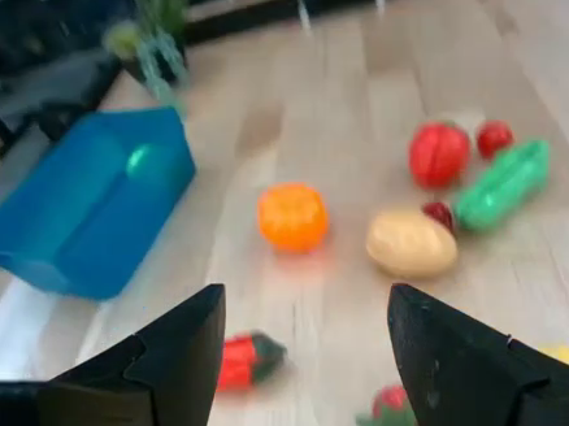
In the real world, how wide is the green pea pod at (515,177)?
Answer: 3.0 cm
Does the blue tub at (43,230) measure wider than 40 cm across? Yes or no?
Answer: no
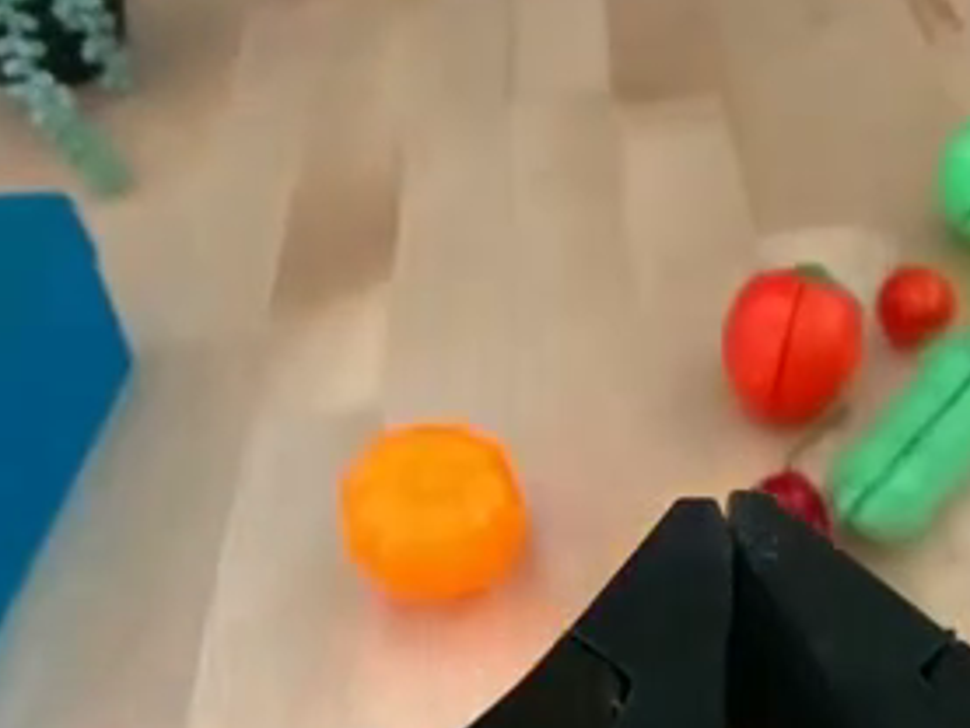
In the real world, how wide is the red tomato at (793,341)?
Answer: 4.1 cm
